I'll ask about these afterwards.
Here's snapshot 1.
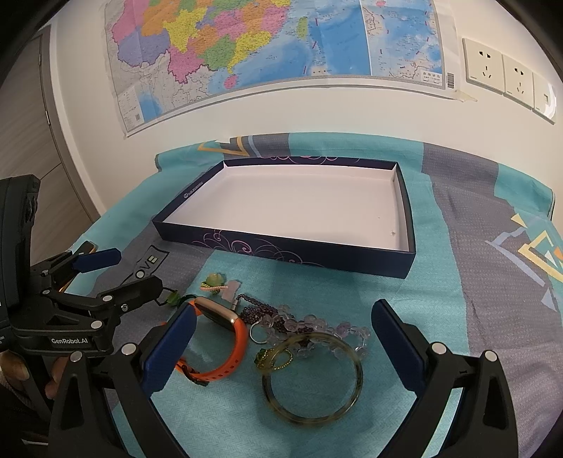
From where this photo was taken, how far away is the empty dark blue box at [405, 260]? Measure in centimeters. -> 14.9cm
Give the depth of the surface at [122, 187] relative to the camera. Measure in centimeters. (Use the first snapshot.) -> 78.9cm
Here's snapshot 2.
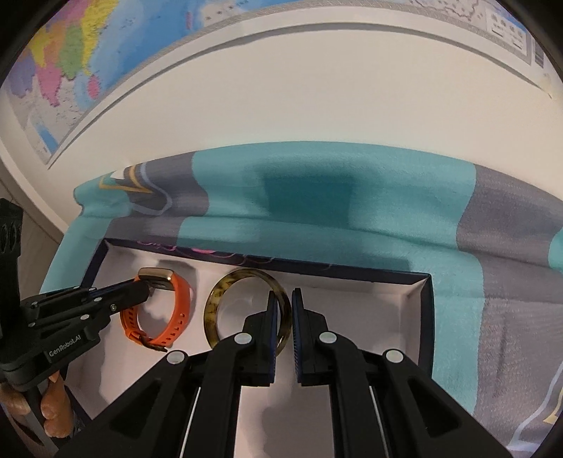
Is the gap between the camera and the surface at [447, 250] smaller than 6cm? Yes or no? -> no
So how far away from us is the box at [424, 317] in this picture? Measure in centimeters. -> 9.2cm
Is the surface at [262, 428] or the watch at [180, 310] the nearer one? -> the surface at [262, 428]
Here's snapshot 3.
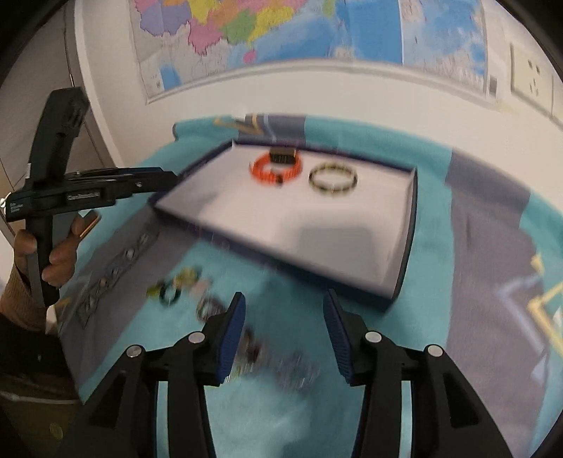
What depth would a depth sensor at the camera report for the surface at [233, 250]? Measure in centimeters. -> 19.4cm
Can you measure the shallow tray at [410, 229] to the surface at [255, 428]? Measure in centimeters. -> 19.6cm
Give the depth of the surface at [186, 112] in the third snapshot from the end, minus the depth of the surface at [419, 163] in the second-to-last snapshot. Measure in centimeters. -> 30.3cm
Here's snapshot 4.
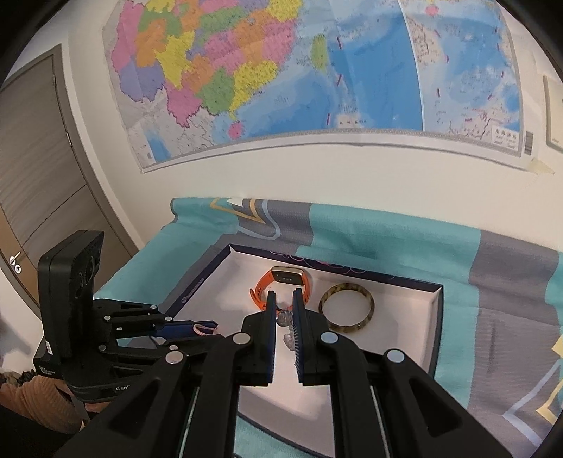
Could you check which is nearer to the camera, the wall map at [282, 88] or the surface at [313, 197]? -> the wall map at [282, 88]
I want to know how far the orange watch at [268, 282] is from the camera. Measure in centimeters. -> 27.4cm
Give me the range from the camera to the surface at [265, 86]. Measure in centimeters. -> 23.8cm
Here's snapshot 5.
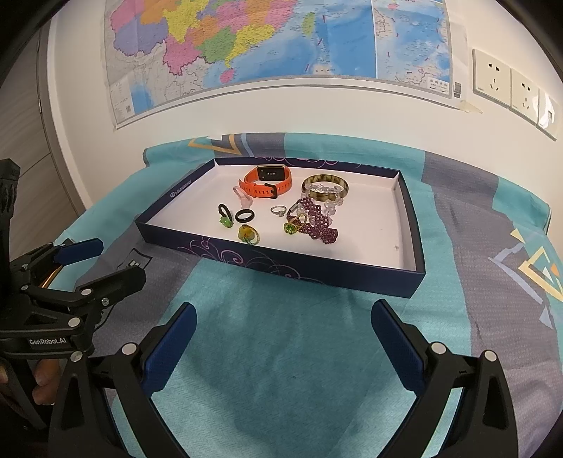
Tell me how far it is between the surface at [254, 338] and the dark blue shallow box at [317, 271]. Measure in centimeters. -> 6.7cm
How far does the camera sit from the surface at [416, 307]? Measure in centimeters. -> 14.1cm
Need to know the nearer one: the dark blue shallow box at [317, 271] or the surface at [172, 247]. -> the dark blue shallow box at [317, 271]
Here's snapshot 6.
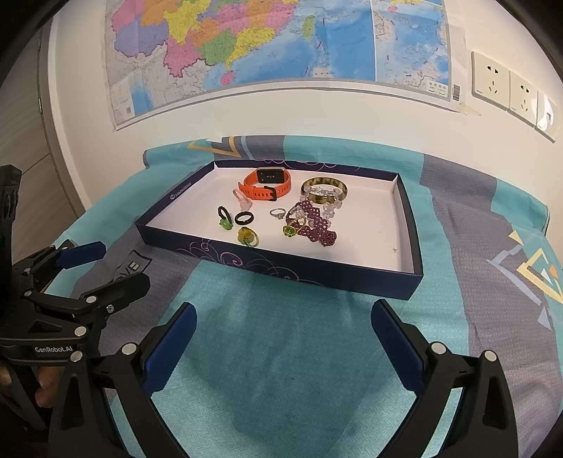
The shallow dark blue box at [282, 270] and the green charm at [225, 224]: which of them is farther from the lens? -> the green charm
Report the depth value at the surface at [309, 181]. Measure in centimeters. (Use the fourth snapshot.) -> 31.2cm
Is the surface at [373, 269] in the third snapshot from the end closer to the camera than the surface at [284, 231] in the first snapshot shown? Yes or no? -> no
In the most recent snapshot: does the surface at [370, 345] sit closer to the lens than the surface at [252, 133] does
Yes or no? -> yes
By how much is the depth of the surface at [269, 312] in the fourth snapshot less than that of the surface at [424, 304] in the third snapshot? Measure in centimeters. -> 4.4cm
